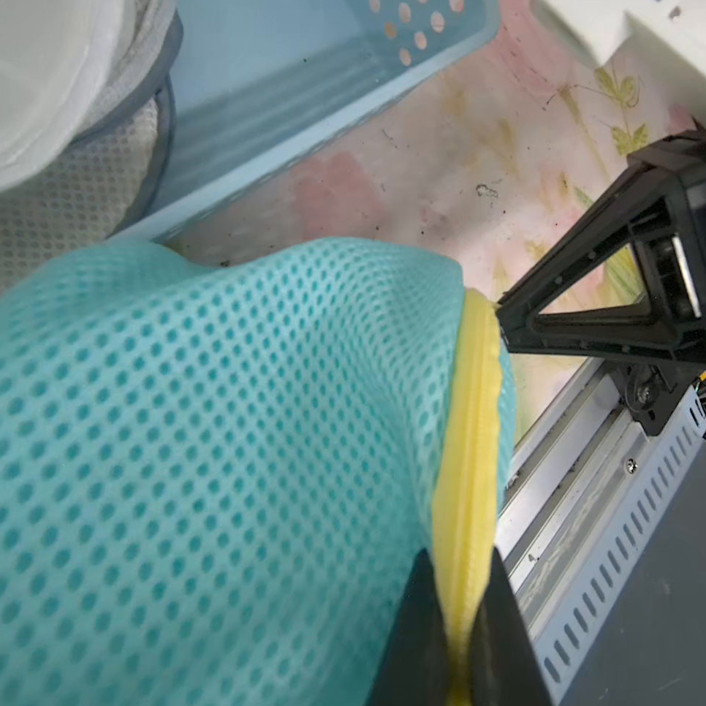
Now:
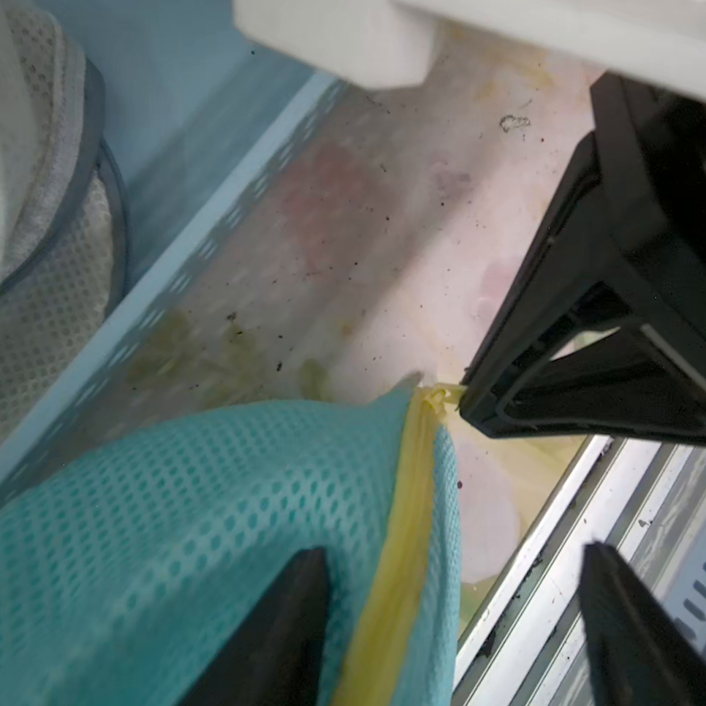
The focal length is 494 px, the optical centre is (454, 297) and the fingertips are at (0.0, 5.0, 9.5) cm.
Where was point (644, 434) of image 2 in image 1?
[627, 349]
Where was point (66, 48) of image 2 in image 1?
out of view
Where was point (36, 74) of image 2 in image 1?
out of view
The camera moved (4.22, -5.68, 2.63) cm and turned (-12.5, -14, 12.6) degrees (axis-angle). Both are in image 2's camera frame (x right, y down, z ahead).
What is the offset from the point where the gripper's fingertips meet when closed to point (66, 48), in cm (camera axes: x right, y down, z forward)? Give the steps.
In image 1: out of view, so can't triangulate
Estimated depth: about 18.2 cm
Right of the camera: about -14.3 cm
Down from the camera: about -8.6 cm
From the fingertips = (right, down, depth) - fingertips = (-14.3, -8.6, 18.2) - (0.0, 5.0, 9.5) = (-14.3, -13.6, 8.7) cm
Between the fingers? no
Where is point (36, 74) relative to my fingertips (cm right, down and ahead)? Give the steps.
In image 1: out of view, so can't triangulate
Estimated depth: about 17.7 cm
Right of the camera: about -15.0 cm
Down from the camera: about -7.5 cm
From the fingertips = (right, down, depth) - fingertips = (-15.0, -7.5, 17.7) - (0.0, 5.0, 9.5) = (-15.0, -12.5, 8.2) cm
Between the fingers? no
